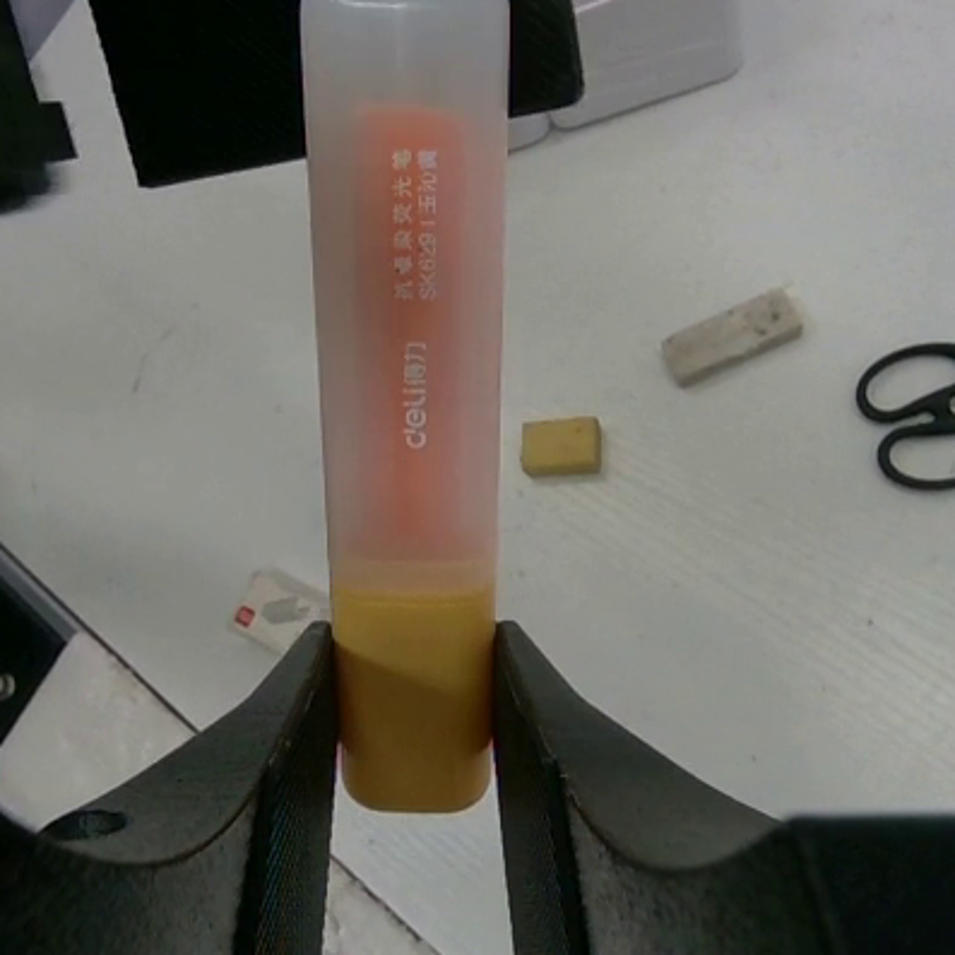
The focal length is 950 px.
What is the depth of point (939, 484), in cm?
34.9
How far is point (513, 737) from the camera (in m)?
0.099
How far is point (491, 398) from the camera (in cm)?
12.1
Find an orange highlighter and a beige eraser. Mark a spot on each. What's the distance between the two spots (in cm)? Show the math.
Orange highlighter: at (402, 25), depth ≈ 10.1 cm
Beige eraser: at (730, 337), depth ≈ 39.3 cm
Gap across the image ≈ 13.0 cm
Depth gap = 39.3 - 10.1 = 29.2 cm
Straight-line distance = √(gap across the image² + depth gap²) = √(13.0² + 29.2²) = 32.0 cm
